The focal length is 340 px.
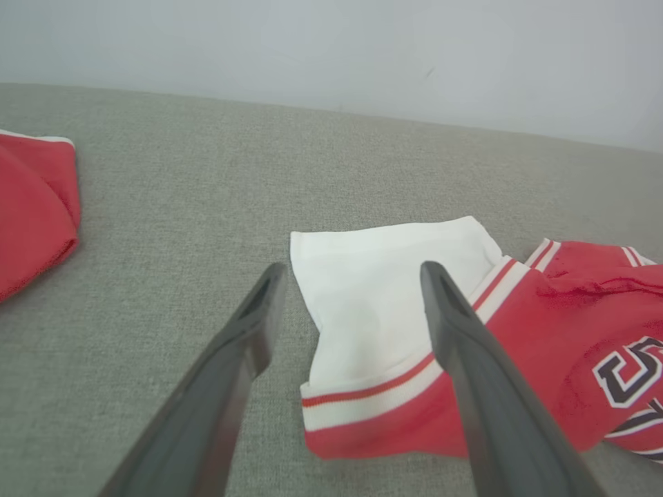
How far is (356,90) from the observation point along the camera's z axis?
0.494 m

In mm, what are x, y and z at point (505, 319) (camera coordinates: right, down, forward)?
(103, 42, 188)

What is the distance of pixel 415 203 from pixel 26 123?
32.6 centimetres

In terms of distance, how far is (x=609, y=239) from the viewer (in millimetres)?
264

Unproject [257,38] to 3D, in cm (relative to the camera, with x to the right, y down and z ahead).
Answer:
(-9.4, -26.9, 43.9)

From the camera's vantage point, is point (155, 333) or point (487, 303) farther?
point (487, 303)

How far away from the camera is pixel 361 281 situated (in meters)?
0.199

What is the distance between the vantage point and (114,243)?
0.661 feet

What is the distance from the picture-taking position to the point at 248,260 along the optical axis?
0.668 ft

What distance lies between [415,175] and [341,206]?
0.082m

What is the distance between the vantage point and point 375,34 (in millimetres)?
441

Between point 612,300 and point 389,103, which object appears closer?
point 612,300

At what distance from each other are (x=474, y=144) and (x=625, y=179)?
0.178 meters

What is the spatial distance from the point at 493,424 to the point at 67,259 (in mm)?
223

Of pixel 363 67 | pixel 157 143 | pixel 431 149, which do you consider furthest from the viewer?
pixel 363 67

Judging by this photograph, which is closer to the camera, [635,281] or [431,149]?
[635,281]

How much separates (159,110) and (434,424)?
0.332m

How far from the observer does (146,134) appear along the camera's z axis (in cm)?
27.9

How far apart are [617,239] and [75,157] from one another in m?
0.436

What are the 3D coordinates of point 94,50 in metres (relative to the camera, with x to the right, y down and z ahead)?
(-0.302, -0.253, 0.438)

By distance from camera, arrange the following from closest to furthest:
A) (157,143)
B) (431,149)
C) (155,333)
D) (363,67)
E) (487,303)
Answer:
(155,333)
(487,303)
(157,143)
(431,149)
(363,67)

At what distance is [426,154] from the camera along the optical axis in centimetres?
31.2

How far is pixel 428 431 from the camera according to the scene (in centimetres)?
14.5
